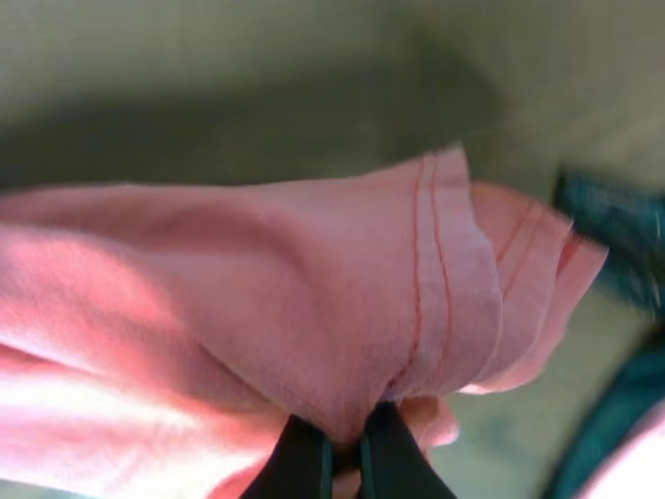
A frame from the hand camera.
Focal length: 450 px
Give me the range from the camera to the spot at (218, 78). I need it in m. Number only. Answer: 0.310
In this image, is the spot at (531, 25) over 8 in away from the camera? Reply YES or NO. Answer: YES.
